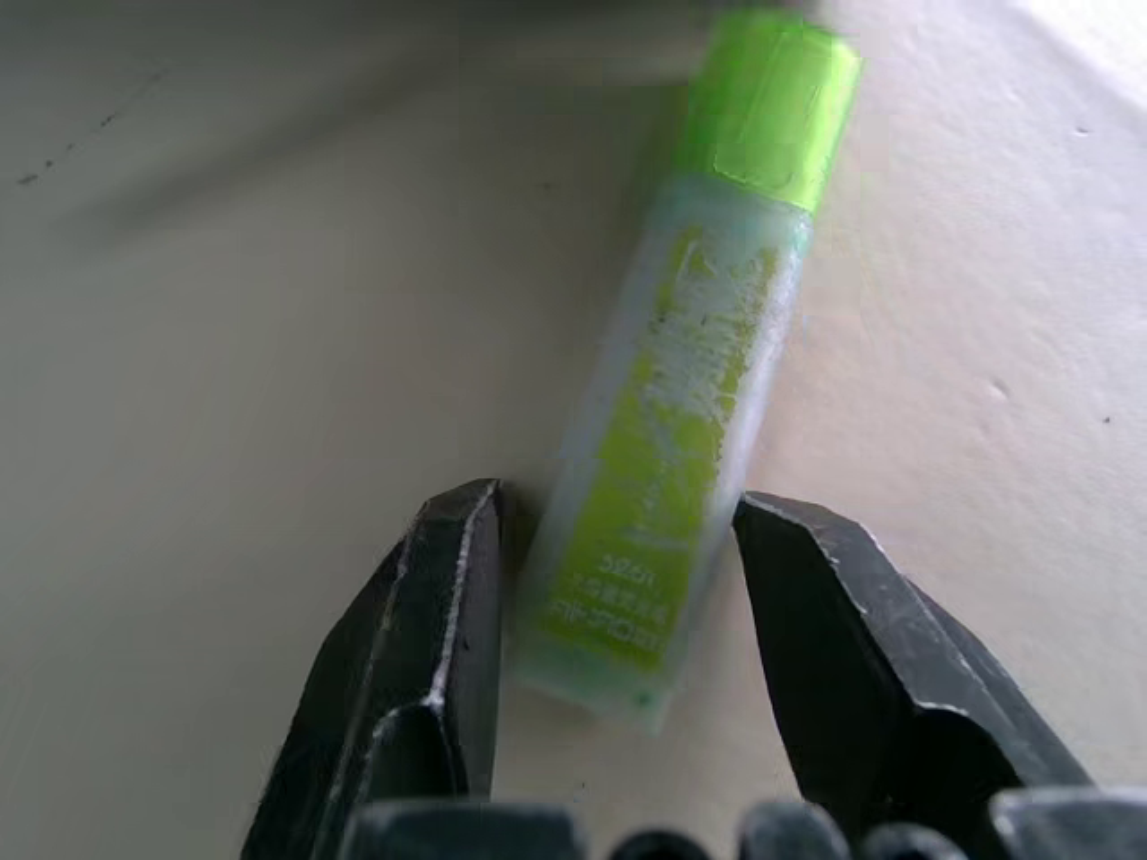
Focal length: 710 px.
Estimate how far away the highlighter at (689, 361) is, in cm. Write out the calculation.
Actual span ≈ 2.3 cm
Opposite edges: (606, 334), (768, 388)
Span in pixels = √((768 − 606)² + (388 − 334)²) = 171 px
Depth = focal length × actual span / span in pixels = 710 × 2.3 / 171 = 9.5 cm
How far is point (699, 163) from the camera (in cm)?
9.9
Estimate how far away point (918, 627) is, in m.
0.065
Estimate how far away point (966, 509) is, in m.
0.106
